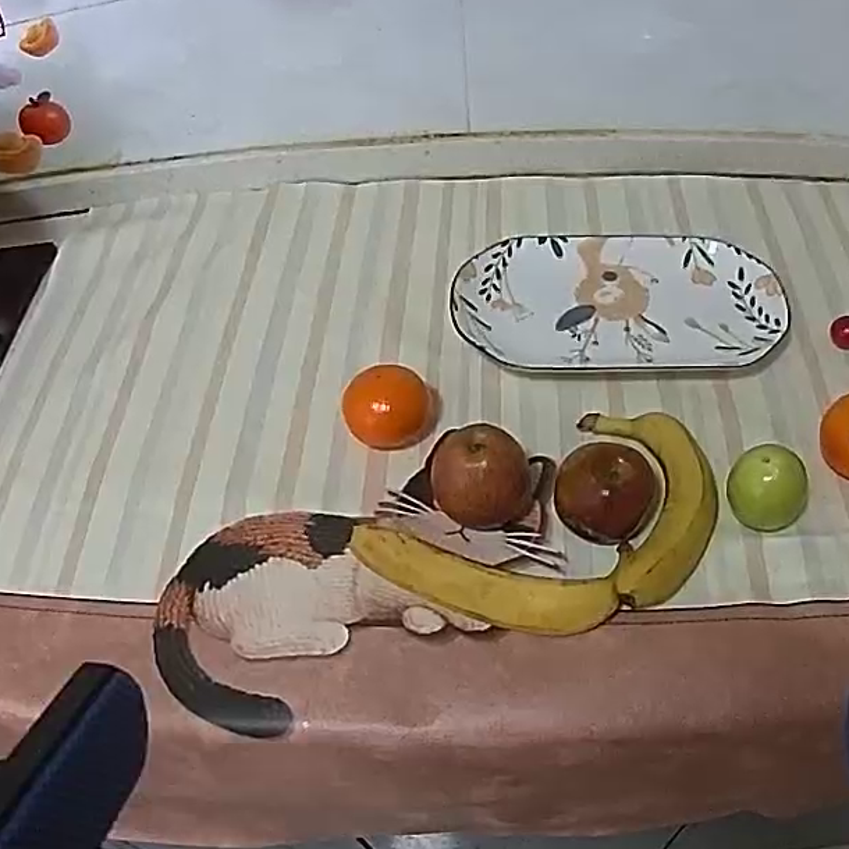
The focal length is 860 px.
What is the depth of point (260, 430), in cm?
62.9
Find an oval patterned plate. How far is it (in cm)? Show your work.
Pixel: (752, 323)
Endpoints: (450, 304), (788, 304)
Size in pixels = 788 - 450 = 338 px
True size ≈ 27.7 cm
Depth = focal length · true size / size in pixels = 860 · 27.7 / 338 = 70.5 cm
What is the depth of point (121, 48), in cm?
70.6
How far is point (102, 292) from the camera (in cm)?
73.9
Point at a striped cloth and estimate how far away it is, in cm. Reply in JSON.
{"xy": [209, 337], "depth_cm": 69.6}
